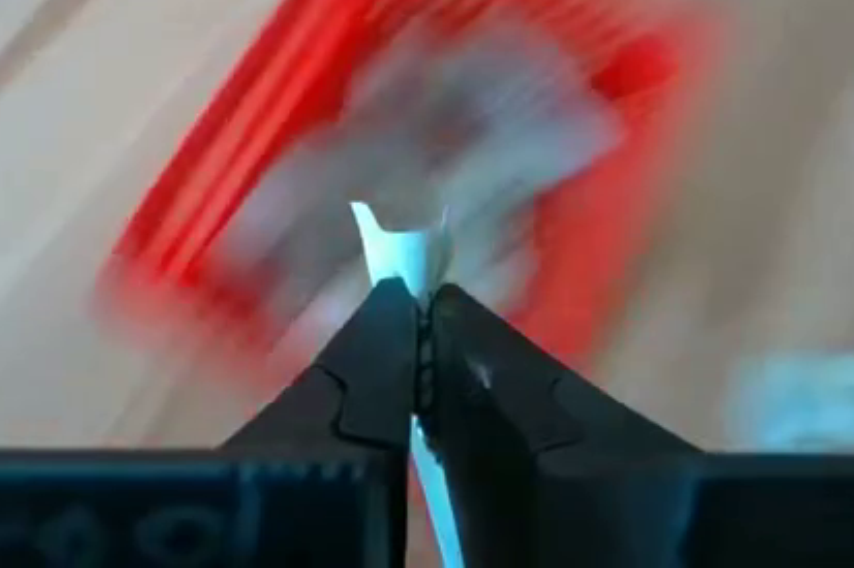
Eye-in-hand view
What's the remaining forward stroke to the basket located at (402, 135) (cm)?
11.7
